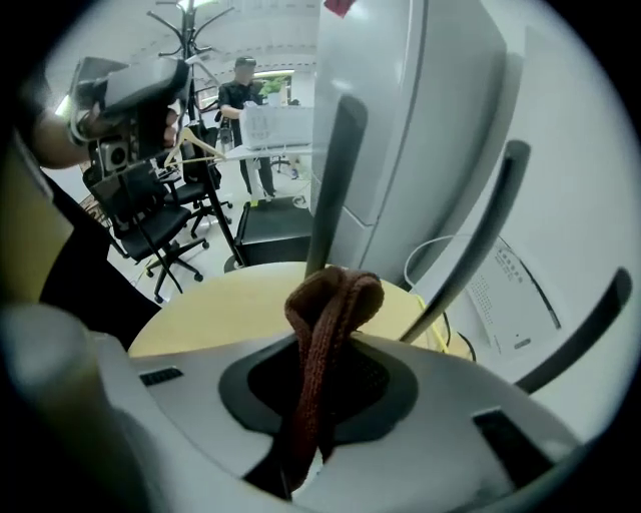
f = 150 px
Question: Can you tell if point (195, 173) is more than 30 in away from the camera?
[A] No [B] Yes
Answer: [B]

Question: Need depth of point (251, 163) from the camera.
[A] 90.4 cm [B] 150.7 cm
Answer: [A]

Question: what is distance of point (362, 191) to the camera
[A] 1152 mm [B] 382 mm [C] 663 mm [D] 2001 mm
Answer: [B]

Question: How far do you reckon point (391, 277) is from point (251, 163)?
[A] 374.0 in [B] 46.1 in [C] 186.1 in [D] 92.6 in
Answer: [B]

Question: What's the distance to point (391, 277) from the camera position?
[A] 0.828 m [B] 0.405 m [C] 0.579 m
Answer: [A]

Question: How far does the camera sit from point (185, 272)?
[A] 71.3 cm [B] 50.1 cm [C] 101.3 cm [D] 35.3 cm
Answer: [C]

